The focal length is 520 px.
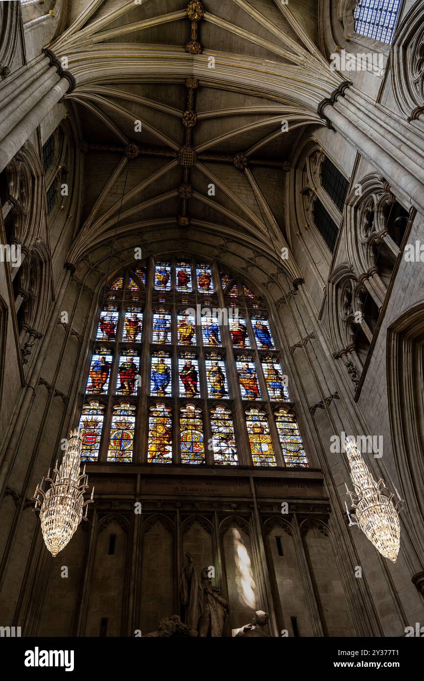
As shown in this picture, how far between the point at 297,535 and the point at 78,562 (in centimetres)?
442

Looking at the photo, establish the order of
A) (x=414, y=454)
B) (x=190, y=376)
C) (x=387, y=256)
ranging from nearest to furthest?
(x=414, y=454)
(x=387, y=256)
(x=190, y=376)

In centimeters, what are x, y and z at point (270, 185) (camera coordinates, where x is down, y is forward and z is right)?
(-567, 1925, 213)

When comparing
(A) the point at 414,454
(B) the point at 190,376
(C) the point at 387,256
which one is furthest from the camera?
(B) the point at 190,376

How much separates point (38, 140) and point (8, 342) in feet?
17.4

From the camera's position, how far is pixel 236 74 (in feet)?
52.2

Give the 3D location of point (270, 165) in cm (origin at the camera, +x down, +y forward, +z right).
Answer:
(-631, 1891, 213)

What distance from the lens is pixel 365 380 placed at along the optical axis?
11.5 meters

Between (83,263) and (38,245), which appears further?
(83,263)

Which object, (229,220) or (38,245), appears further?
(229,220)

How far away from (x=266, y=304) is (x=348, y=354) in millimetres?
5470

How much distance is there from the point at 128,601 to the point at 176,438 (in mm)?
4077

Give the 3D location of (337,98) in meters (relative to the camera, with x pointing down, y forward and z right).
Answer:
(-5.82, 12.61, 3.01)

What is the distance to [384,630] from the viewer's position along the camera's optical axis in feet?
29.9

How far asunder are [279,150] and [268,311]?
5.84 metres

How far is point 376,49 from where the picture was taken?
12.2 meters

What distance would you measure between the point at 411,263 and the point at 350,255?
143 inches

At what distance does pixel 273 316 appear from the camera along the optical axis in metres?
17.3

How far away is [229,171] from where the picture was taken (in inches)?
765

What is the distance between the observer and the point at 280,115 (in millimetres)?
16688

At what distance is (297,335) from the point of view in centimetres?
1573

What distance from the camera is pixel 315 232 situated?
16.6 meters

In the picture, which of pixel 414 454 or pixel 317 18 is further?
pixel 317 18
